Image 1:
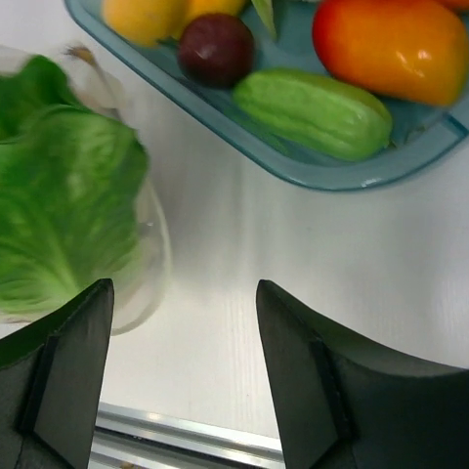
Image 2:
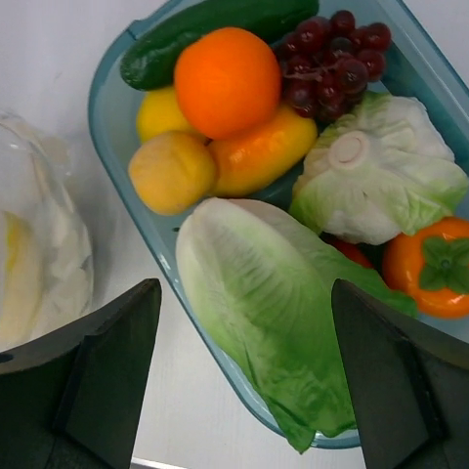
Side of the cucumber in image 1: right.
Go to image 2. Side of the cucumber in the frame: left.
